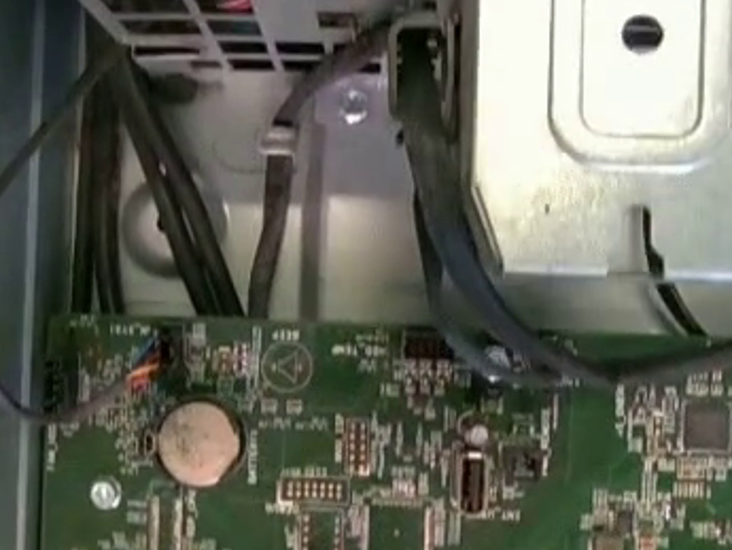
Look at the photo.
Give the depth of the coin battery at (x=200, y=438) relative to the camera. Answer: 201 millimetres
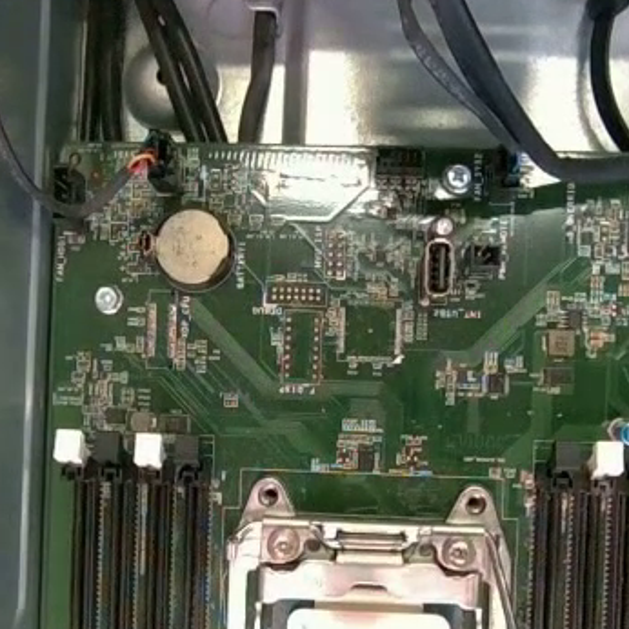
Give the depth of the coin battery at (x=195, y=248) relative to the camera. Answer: 192 millimetres
